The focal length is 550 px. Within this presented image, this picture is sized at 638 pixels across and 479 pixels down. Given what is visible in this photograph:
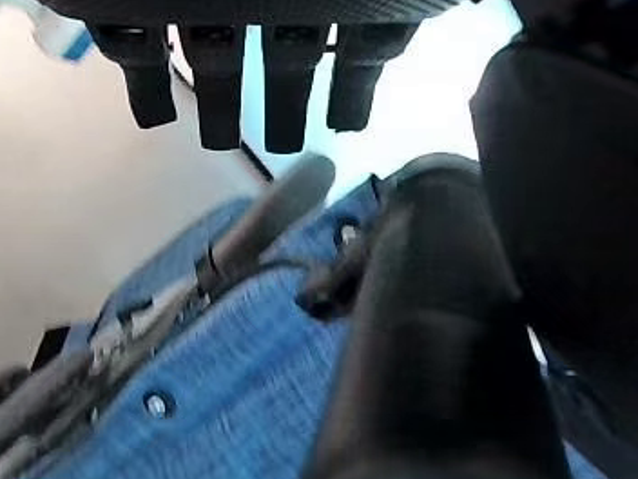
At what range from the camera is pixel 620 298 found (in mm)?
66

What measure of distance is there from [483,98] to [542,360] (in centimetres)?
4.2

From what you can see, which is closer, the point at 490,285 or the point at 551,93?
the point at 551,93

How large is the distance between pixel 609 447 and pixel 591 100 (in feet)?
0.171

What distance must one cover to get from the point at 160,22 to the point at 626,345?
3.63 inches

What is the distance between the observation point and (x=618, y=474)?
0.085 metres

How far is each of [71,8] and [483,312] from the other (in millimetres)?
83

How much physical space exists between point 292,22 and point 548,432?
0.270 feet

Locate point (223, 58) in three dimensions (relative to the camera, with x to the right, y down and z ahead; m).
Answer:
(-0.023, -0.044, 0.128)

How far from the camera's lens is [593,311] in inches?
2.80

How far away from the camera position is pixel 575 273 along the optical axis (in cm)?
6.9

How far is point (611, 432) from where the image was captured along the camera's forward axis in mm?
81

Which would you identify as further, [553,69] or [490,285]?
[490,285]

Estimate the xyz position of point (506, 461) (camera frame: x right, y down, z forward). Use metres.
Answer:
(0.019, 0.023, 0.059)

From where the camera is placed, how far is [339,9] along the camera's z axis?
10.0 cm

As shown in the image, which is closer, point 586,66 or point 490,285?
point 586,66

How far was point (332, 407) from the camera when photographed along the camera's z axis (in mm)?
74

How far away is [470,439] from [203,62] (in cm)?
10.5

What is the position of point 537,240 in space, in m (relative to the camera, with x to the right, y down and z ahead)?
(0.027, 0.000, 0.072)

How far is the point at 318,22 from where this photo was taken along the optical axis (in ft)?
0.351

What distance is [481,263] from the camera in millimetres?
102
